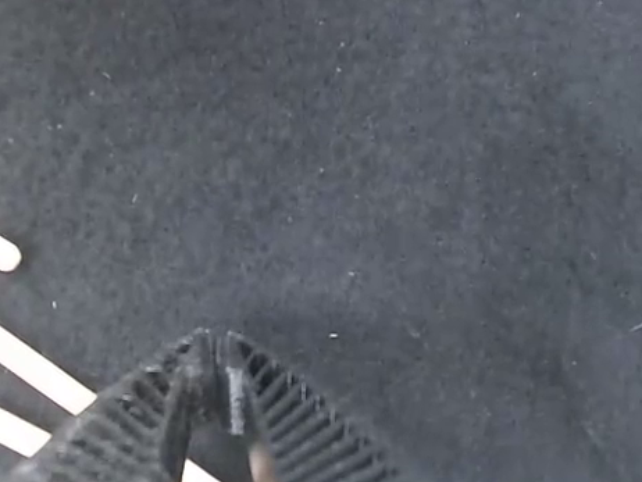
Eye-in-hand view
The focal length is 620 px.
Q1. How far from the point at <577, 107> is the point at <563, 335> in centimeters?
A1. 6.2cm

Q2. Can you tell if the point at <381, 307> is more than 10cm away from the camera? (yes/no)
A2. Yes

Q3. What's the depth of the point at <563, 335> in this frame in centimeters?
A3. 16.9cm

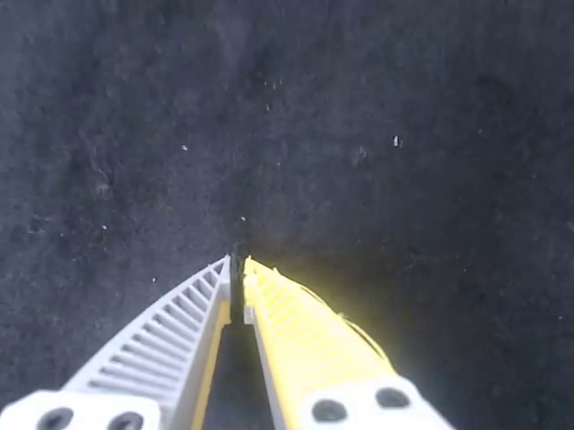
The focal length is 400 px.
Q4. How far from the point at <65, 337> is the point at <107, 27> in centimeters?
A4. 11.7cm

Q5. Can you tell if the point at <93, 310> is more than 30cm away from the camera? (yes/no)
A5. No

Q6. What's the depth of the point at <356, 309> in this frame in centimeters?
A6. 14.1cm

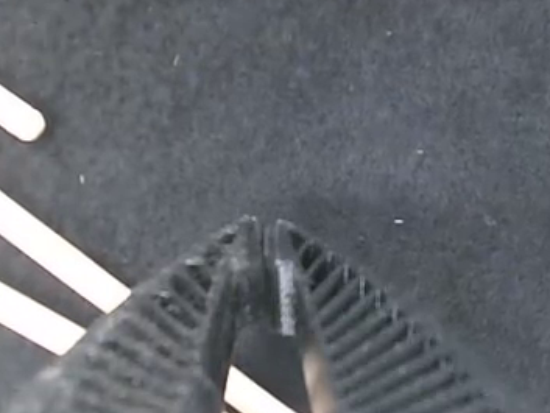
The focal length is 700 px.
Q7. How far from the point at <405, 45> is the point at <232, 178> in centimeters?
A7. 4.9cm

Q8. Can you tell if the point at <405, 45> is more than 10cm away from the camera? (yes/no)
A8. Yes

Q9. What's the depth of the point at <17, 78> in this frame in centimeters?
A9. 15.0cm

